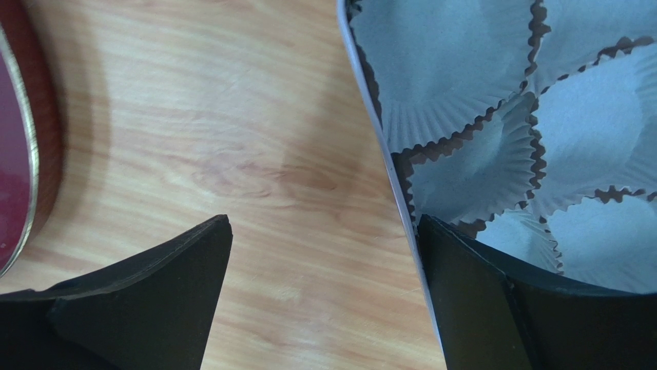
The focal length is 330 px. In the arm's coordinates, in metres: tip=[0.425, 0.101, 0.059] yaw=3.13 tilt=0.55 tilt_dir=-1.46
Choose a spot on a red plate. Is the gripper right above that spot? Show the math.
Red plate: pixel (31, 127)
Going straight down, the gripper lands at: (328, 190)
Error right in the image: about -0.143 m
Error up in the image: about 0.040 m
Image right, in the arm's axes = (cos(yaw), sin(yaw)) = (cos(3.13), sin(3.13)) = (-1.000, 0.012)
Image up, in the arm's axes = (-sin(yaw), cos(yaw)) = (-0.012, -1.000)
Move = error right * image right + error up * image up = -0.143 * (-1.000, 0.012) + 0.040 * (-0.012, -1.000) = (0.143, -0.042) m
New position = tip + move = (0.425, 0.101) + (0.143, -0.042) = (0.568, 0.059) m
Distance to move = sqrt(0.143^2 + (-0.042)^2) = 0.149 m
Lined up (within 0.02 m)? 0.149 >= 0.02, so no
